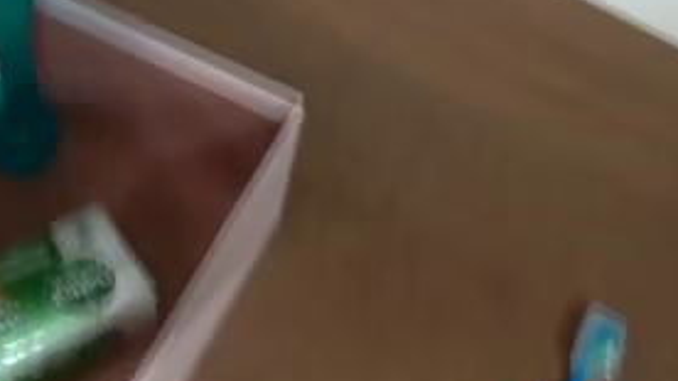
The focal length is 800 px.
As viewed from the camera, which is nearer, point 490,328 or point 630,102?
point 490,328

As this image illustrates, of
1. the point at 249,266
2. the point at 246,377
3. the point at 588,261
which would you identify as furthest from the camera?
the point at 588,261

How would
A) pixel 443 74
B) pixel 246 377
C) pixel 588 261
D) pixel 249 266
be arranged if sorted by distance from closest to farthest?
pixel 246 377, pixel 249 266, pixel 588 261, pixel 443 74

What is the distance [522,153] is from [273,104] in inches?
7.74

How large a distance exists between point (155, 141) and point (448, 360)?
18.4 centimetres

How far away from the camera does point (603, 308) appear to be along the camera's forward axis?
1.430 ft

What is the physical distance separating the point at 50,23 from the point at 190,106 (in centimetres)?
7.0

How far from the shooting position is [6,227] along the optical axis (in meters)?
0.398

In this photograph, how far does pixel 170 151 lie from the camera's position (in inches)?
16.48

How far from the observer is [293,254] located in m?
0.419

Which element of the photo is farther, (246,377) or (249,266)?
(249,266)

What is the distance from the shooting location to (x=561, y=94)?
52.8 cm

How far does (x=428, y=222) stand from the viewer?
447 millimetres

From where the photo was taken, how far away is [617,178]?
49.4cm

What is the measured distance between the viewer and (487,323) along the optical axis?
417 millimetres

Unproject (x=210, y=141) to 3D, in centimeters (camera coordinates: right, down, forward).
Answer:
(-6.0, -2.3, 39.7)

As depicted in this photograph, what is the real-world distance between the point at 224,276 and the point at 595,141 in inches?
11.03

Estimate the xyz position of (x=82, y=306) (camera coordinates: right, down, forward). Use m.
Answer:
(-0.107, 0.049, 0.351)

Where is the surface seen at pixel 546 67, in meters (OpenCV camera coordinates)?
(0.144, -0.084, 0.539)

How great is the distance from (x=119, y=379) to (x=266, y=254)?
94mm

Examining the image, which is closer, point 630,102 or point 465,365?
point 465,365

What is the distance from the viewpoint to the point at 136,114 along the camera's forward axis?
40.5cm

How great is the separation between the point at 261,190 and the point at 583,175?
0.784 feet
